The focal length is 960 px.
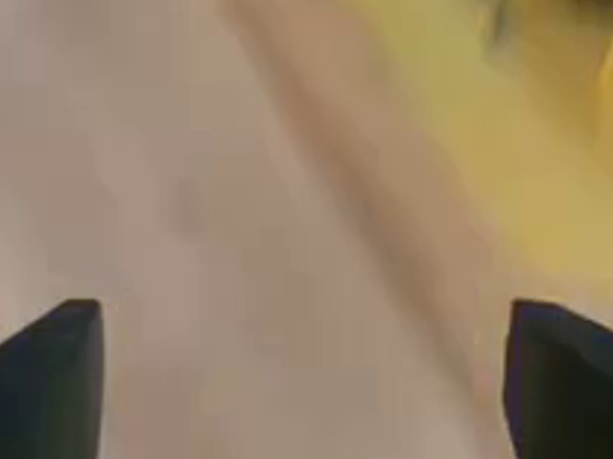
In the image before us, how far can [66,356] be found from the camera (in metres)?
0.088

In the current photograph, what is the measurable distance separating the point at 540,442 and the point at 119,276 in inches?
5.87

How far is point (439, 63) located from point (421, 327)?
6.7 centimetres

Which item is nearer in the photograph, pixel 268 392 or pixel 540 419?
pixel 540 419

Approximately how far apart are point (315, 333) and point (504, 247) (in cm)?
5.2

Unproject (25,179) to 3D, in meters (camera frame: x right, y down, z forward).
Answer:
(-0.069, -0.012, 0.232)

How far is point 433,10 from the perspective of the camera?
249mm

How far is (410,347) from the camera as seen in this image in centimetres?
23.8

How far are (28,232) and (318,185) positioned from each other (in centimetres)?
7.2

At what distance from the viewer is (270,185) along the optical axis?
23.9cm

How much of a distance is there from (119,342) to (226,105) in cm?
6.4

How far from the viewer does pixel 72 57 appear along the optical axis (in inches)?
9.34

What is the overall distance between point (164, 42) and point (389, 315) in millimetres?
88

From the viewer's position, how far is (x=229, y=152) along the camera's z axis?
0.239m

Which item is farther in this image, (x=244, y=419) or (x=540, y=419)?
(x=244, y=419)

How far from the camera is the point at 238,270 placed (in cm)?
23.5

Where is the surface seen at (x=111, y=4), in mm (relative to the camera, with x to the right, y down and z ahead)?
(-50, -57, 240)

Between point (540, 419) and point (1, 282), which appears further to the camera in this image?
point (1, 282)

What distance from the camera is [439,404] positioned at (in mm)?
237

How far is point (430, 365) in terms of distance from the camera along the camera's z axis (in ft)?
0.780

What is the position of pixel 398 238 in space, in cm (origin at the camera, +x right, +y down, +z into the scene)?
(2.2, 0.2, 24.1)
